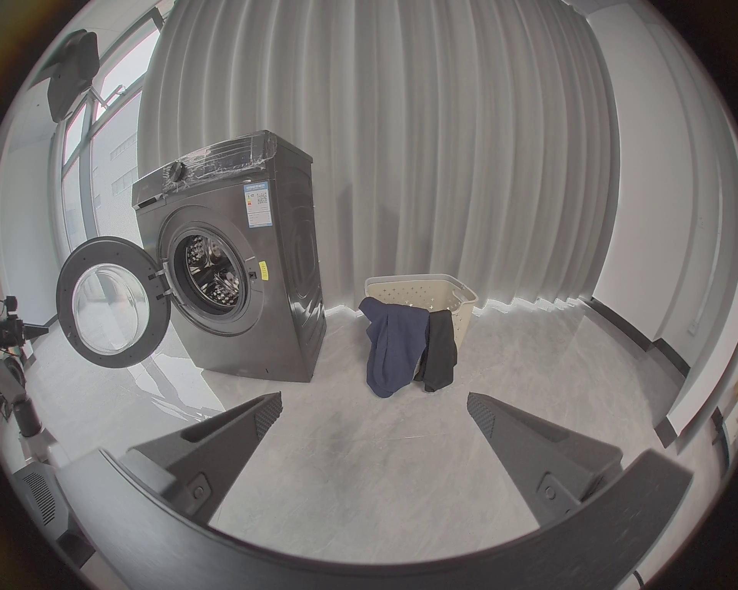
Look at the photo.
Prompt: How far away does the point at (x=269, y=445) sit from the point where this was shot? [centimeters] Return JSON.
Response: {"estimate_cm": 50.6}

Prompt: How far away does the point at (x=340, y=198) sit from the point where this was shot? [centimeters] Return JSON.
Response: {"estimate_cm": 95.8}

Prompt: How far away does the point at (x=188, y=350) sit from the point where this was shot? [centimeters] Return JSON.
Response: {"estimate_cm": 68.4}

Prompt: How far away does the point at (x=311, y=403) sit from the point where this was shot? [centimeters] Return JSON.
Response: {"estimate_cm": 66.7}

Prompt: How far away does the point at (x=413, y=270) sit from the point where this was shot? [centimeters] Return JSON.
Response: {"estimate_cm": 112.2}

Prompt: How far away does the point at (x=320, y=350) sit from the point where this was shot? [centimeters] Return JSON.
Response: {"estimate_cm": 92.5}

